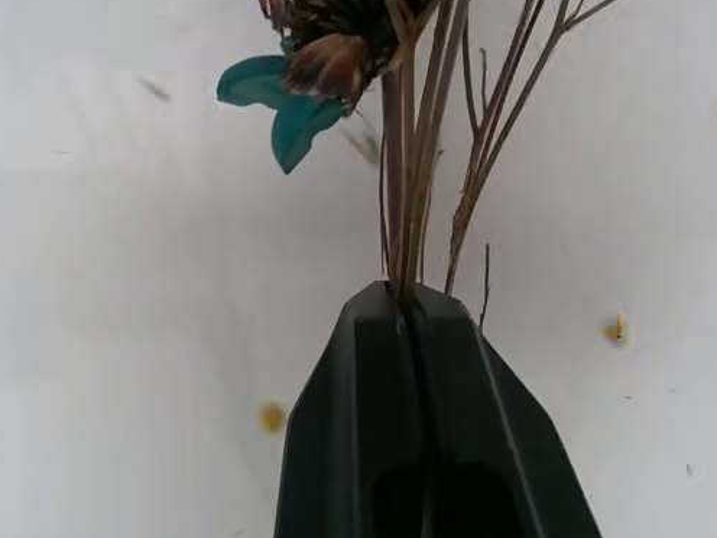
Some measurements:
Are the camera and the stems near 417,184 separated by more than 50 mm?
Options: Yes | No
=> Yes
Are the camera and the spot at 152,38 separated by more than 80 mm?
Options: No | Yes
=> Yes
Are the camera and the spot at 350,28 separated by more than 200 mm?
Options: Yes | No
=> No
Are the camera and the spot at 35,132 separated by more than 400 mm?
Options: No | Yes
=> No
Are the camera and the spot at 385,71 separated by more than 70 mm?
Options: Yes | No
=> Yes
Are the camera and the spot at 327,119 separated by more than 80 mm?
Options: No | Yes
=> Yes
